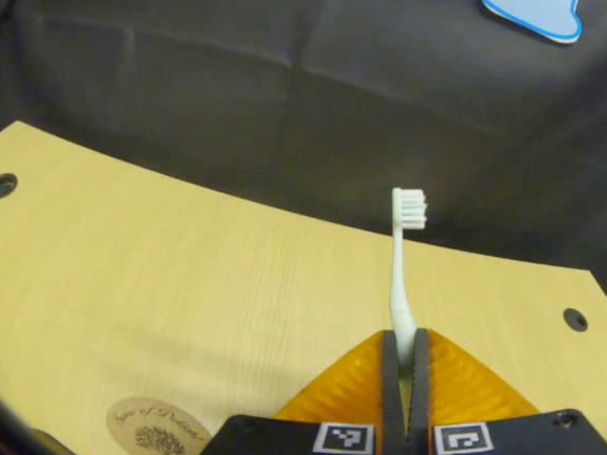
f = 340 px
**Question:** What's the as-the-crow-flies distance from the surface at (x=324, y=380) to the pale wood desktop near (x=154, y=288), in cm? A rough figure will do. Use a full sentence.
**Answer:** The straight-line distance between the surface at (x=324, y=380) and the pale wood desktop near (x=154, y=288) is 32 cm.

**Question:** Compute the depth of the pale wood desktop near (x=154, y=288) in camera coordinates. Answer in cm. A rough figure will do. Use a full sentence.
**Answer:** The pale wood desktop near (x=154, y=288) is at a depth of 36 cm.

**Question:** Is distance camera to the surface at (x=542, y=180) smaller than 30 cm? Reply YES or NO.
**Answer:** NO

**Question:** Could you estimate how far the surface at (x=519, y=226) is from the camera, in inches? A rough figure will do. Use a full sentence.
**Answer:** The surface at (x=519, y=226) is at a depth of 23 in.

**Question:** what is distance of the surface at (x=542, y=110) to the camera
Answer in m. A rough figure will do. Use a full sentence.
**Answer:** From the lens, the surface at (x=542, y=110) is about 0.43 m away.

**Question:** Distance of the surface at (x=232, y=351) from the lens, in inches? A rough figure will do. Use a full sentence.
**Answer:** The depth of the surface at (x=232, y=351) is 13 in.

